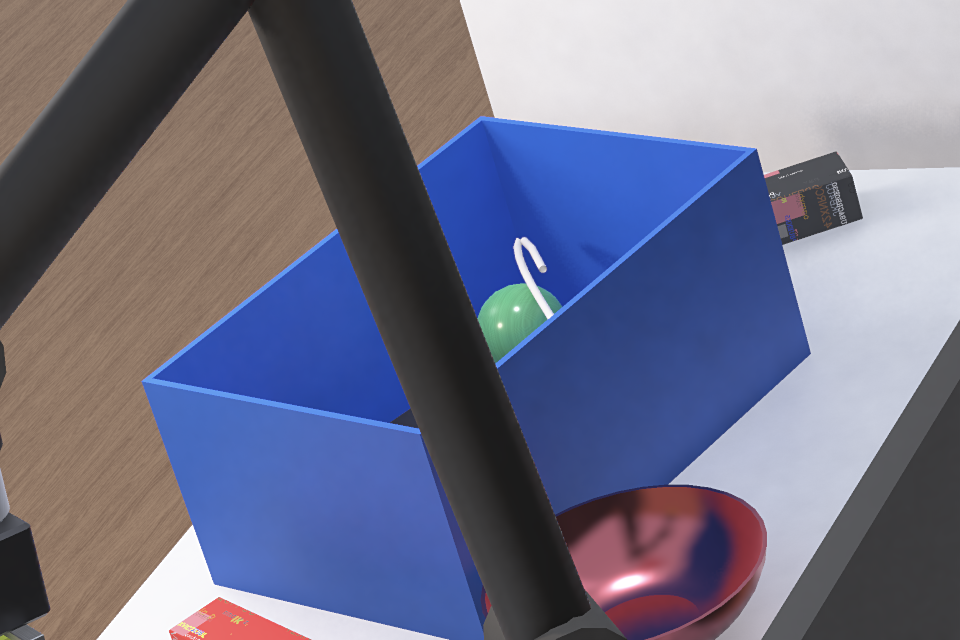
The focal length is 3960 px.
Compared with the spot at 167,199, is the spot at 581,334 closer to the camera? Answer yes or no.
yes
how far apart the spot at 273,512 and the spot at 167,199
Tell me briefly.
Just about 2.83 metres.
which one is more distant the spot at 333,199 or the spot at 581,124
Tell me briefly.
The spot at 581,124 is deeper.
Under 1 metre from the camera, the spot at 378,513? Answer yes or no.
no
Can you tell how far the spot at 273,512 is from the camera? Tell me briefly.
Around 2.70 metres.
Depth reading at the spot at 781,378? Tell me briefly.
Somewhere near 2.83 metres.
Give me the direct distance from the spot at 333,199 to the spot at 378,513. Tell me briefly.
About 0.43 metres.
